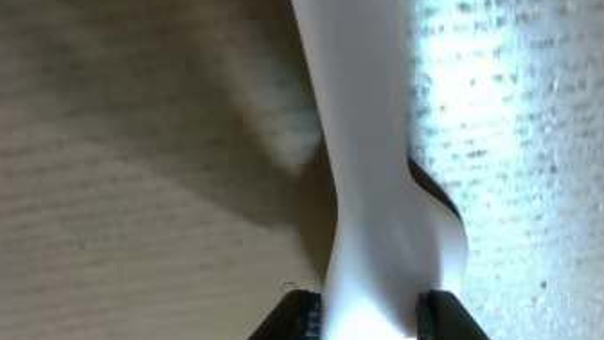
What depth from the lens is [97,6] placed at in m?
0.069

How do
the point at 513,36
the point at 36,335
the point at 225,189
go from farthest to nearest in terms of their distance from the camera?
the point at 36,335 → the point at 225,189 → the point at 513,36

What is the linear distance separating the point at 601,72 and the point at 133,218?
0.075 meters

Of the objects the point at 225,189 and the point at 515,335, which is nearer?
the point at 225,189

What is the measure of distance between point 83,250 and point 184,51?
4.7 cm

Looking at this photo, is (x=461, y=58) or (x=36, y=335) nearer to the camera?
(x=461, y=58)

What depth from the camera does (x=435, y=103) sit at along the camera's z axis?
0.080m

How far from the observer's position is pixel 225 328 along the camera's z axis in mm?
125

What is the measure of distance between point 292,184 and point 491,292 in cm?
5.3

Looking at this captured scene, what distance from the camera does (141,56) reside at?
74 millimetres

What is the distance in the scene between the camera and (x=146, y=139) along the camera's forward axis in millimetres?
85

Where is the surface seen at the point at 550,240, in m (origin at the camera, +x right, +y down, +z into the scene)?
(0.046, 0.013, 0.106)

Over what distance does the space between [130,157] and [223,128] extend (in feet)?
0.048

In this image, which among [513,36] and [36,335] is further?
[36,335]

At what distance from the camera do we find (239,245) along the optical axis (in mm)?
104

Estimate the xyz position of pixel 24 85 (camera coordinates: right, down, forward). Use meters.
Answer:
(-0.035, -0.011, 0.077)

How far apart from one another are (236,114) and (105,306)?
0.184 feet

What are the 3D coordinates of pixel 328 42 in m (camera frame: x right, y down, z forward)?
(0.003, -0.015, 0.066)

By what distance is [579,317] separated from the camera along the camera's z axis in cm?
12.8

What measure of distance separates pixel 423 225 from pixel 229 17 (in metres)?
0.042

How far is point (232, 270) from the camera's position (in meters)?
0.110

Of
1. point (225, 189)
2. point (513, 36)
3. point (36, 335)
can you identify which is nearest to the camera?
point (513, 36)

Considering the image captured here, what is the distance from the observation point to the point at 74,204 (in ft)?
0.311
